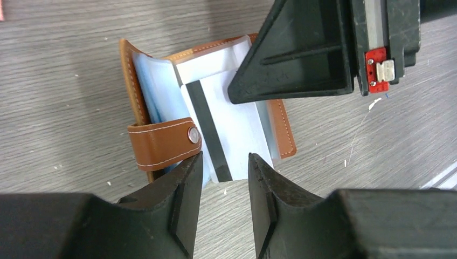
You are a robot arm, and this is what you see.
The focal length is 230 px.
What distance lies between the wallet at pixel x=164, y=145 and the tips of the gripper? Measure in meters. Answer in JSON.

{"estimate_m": 0.046}

